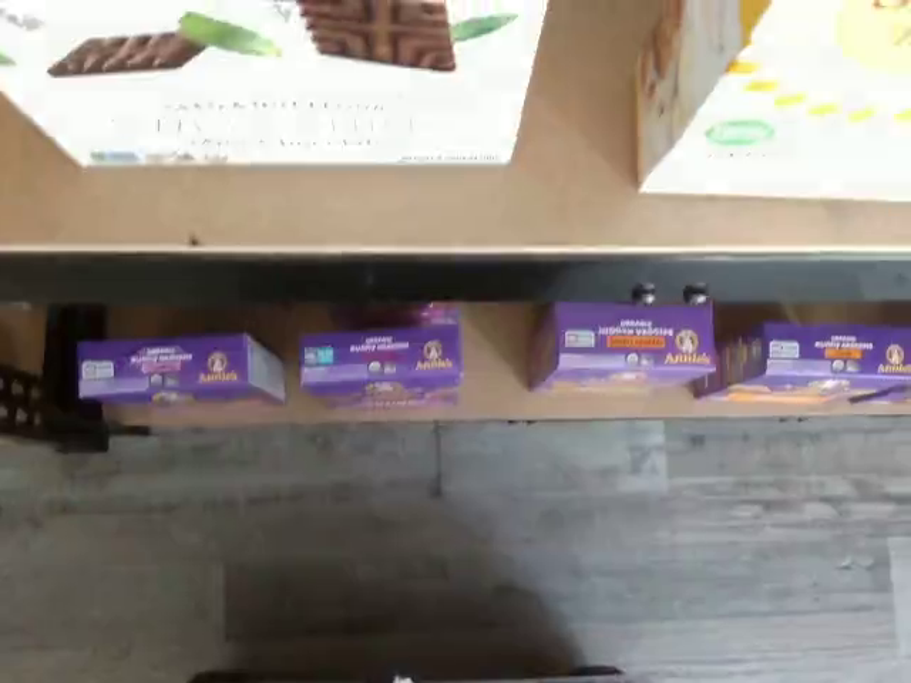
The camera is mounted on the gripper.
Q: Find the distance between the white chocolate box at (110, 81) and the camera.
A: about 22.6 centimetres
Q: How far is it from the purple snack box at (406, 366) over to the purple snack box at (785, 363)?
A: about 33.1 centimetres
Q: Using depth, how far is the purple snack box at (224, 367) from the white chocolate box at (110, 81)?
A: about 52.0 centimetres
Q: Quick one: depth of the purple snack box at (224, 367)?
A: about 72.7 centimetres
